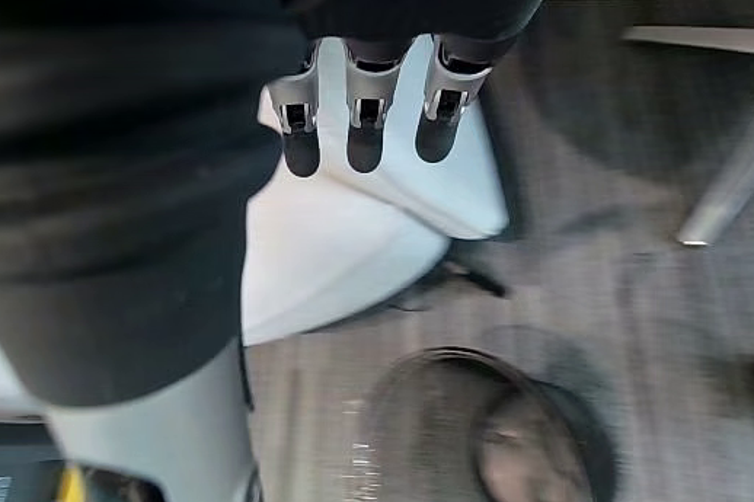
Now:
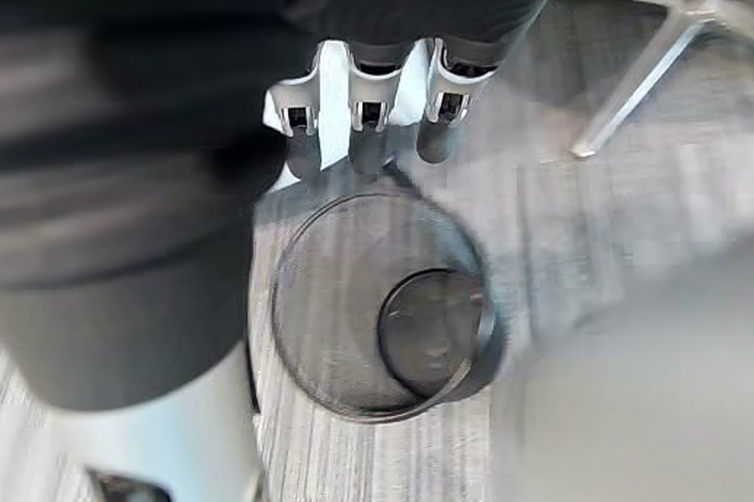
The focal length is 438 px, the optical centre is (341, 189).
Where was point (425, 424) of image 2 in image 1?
out of view
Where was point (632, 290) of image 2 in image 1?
out of view
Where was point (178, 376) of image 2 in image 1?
on the gripper
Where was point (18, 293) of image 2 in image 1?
on the gripper
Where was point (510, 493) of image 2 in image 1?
out of view
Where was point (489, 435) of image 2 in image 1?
out of view
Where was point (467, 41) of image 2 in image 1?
on the gripper
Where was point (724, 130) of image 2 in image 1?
out of view
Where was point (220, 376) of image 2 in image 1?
on the gripper
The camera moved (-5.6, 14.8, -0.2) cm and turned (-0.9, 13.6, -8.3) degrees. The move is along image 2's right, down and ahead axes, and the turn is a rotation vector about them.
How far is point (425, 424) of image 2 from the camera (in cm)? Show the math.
Match in image 1: out of view, so can't triangulate
Depth ~ 56.7 cm
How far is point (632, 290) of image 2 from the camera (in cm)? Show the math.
Match in image 1: out of view, so can't triangulate
Depth ~ 50.6 cm
